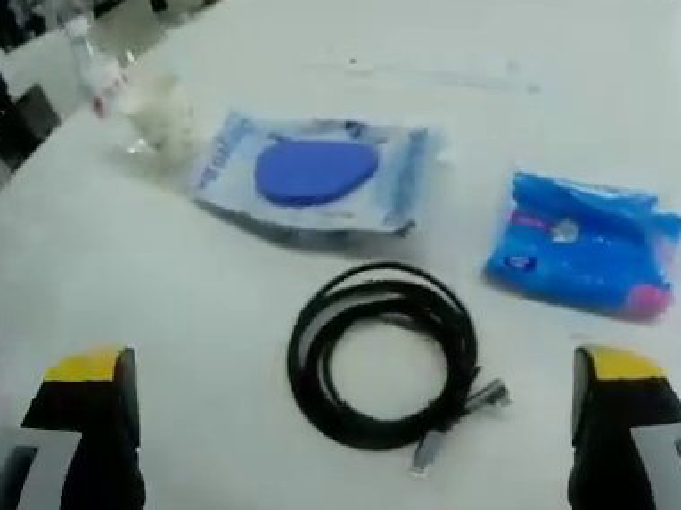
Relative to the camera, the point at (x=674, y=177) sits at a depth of 23.0 centimetres.
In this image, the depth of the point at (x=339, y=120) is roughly 33.8 centimetres.
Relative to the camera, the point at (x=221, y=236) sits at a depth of 29.4 centimetres.
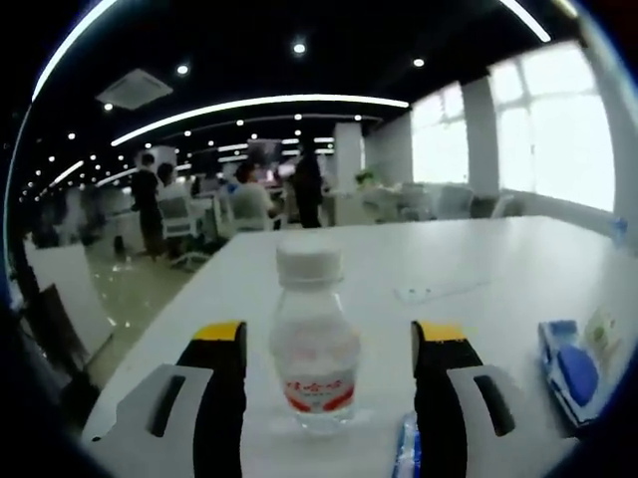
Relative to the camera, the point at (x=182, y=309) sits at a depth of 30.7 centimetres.
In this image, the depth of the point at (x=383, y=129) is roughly 535.6 centimetres.
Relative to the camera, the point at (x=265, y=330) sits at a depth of 27.8 centimetres.
